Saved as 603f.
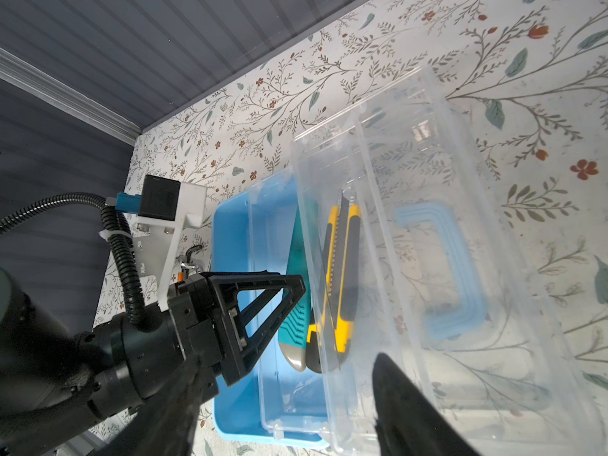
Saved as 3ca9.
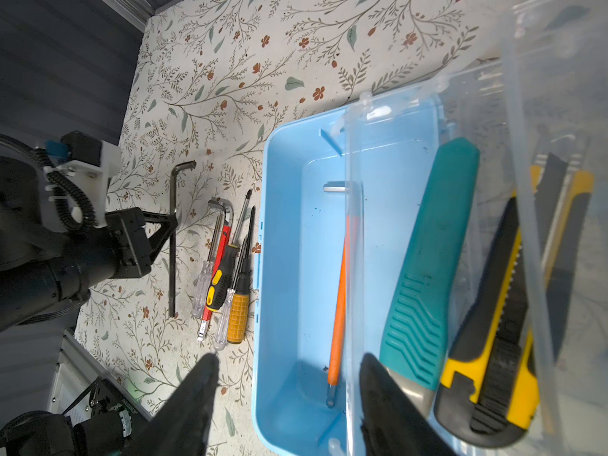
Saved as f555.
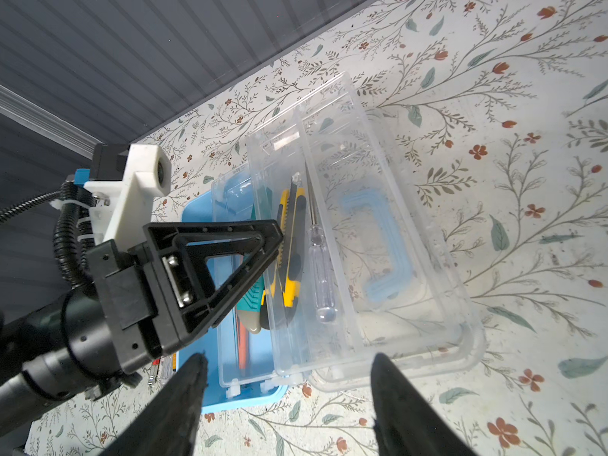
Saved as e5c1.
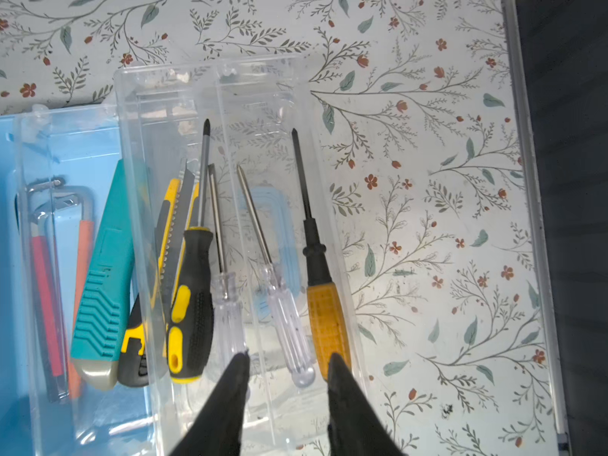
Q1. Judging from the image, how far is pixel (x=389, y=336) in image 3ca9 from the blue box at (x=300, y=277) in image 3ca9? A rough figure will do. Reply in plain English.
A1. Straight-line distance, pixel (x=389, y=336) in image 3ca9 to the blue box at (x=300, y=277) in image 3ca9: 14 centimetres.

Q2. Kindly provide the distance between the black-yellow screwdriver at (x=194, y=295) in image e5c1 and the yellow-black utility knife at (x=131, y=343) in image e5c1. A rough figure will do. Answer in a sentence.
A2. Between the black-yellow screwdriver at (x=194, y=295) in image e5c1 and the yellow-black utility knife at (x=131, y=343) in image e5c1, the distance is 7 centimetres.

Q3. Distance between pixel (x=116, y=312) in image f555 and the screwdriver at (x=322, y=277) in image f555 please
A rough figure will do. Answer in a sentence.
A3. The screwdriver at (x=322, y=277) in image f555 lies at a distance from pixel (x=116, y=312) in image f555 of about 14 centimetres.

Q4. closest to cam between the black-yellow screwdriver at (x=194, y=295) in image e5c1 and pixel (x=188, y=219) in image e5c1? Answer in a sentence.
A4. Of the two, the black-yellow screwdriver at (x=194, y=295) in image e5c1 and pixel (x=188, y=219) in image e5c1, the one nearest the camera is the black-yellow screwdriver at (x=194, y=295) in image e5c1.

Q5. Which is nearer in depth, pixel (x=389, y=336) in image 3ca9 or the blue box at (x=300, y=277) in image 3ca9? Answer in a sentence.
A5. Of the blue box at (x=300, y=277) in image 3ca9 and pixel (x=389, y=336) in image 3ca9, the one nearer the lens is pixel (x=389, y=336) in image 3ca9.

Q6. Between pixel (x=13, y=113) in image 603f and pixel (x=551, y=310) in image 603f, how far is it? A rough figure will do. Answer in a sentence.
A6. Between pixel (x=551, y=310) in image 603f and pixel (x=13, y=113) in image 603f, the distance is 101 centimetres.

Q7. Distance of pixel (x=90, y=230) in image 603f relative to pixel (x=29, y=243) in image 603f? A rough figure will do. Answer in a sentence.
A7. A string stretched from pixel (x=29, y=243) in image 603f to pixel (x=90, y=230) in image 603f would measure 13 centimetres.

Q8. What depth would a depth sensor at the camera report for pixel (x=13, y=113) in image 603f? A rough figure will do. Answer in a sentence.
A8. The depth at pixel (x=13, y=113) in image 603f is 56 centimetres.

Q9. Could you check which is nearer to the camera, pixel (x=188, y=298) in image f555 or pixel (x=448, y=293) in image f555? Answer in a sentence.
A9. For pixel (x=188, y=298) in image f555 versus pixel (x=448, y=293) in image f555, closer to the camera is pixel (x=188, y=298) in image f555.

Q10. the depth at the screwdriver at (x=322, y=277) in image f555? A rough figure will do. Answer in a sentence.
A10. The distance from the camera to the screwdriver at (x=322, y=277) in image f555 is 21 centimetres.

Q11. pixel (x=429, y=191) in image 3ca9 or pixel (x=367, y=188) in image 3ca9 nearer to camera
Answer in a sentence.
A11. Between pixel (x=429, y=191) in image 3ca9 and pixel (x=367, y=188) in image 3ca9, the one that comes first in depth is pixel (x=429, y=191) in image 3ca9.

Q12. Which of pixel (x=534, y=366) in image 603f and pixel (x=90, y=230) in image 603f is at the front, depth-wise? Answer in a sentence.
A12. Out of pixel (x=534, y=366) in image 603f and pixel (x=90, y=230) in image 603f, closest to the camera is pixel (x=534, y=366) in image 603f.

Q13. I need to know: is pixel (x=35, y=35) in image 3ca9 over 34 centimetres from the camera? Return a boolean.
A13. true

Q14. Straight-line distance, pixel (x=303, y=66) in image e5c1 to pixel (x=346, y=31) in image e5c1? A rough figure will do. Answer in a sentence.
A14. The real-world distance between pixel (x=303, y=66) in image e5c1 and pixel (x=346, y=31) in image e5c1 is approximately 8 centimetres.

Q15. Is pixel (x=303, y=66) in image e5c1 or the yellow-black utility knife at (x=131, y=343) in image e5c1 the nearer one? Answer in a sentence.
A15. Weighing pixel (x=303, y=66) in image e5c1 against the yellow-black utility knife at (x=131, y=343) in image e5c1 for camera distance, the nearer is the yellow-black utility knife at (x=131, y=343) in image e5c1.

